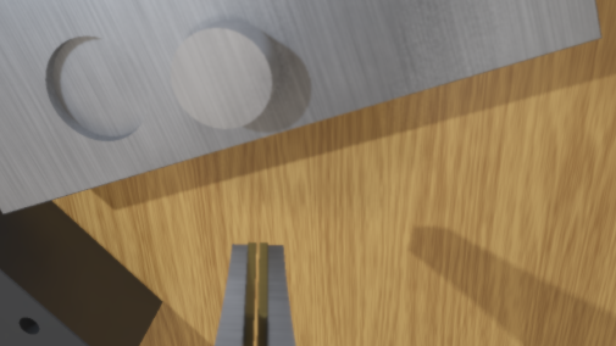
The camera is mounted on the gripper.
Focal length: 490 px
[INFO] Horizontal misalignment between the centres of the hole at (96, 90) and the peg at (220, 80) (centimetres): 4.4
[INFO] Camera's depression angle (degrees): 62
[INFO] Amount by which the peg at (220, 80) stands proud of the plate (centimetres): 1.3
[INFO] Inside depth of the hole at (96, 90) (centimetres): 0.4
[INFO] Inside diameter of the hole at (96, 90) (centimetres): 3.3
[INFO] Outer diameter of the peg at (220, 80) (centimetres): 2.7
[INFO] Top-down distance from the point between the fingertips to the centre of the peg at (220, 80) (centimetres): 4.2
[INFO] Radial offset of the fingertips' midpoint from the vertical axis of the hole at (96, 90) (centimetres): 6.4
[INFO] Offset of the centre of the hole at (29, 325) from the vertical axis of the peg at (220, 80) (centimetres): 13.5
